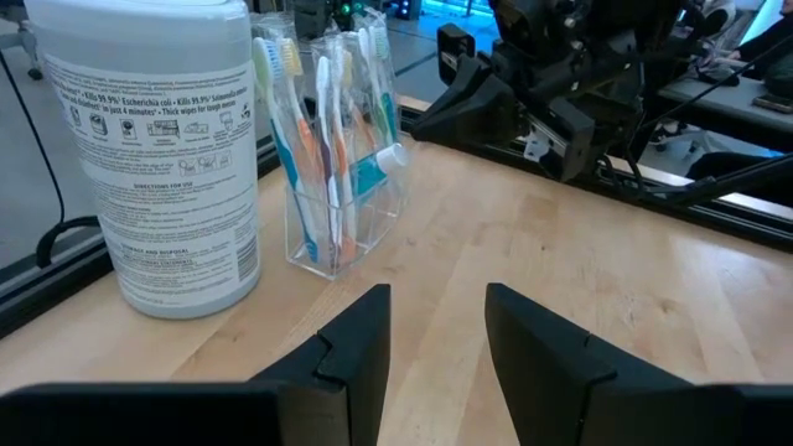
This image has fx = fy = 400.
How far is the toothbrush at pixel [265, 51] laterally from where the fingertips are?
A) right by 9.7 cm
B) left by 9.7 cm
B)
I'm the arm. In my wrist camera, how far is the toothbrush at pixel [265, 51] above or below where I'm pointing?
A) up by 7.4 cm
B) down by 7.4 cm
A)
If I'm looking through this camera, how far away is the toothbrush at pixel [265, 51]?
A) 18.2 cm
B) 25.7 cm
B)
